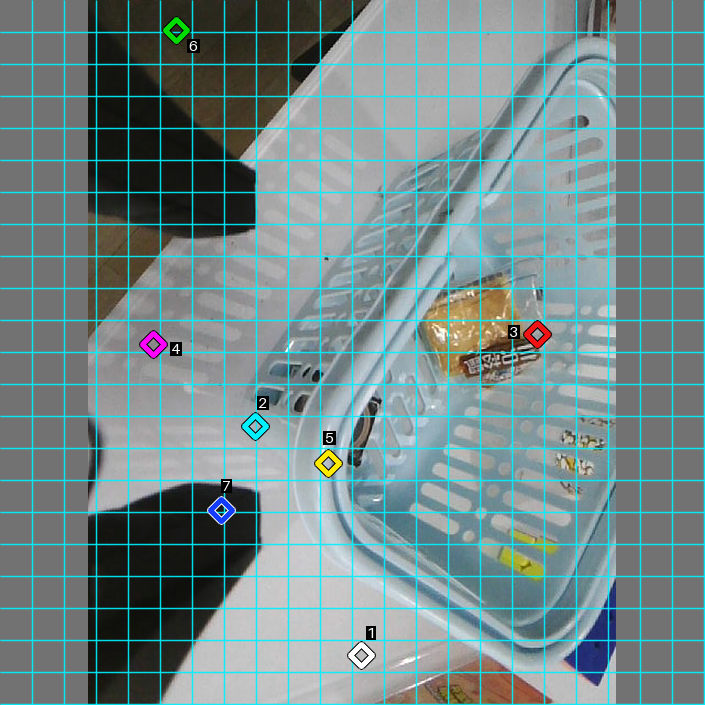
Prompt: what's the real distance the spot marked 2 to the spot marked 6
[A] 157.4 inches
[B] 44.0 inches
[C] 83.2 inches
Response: B

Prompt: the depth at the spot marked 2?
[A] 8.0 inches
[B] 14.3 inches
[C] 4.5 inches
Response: B

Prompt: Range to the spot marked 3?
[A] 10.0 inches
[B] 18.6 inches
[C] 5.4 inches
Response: B

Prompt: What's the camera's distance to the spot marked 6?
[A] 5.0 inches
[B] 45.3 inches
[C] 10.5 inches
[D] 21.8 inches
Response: B

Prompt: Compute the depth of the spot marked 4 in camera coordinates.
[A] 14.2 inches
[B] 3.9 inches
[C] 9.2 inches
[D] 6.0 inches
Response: A

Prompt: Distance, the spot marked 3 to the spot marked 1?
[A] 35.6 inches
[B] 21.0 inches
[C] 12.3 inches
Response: C

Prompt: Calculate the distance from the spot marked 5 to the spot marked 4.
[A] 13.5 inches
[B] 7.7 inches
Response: B

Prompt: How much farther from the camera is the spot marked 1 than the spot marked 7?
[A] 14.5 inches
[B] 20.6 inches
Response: A

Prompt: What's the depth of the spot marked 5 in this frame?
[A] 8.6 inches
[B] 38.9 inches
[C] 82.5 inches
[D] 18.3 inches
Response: A

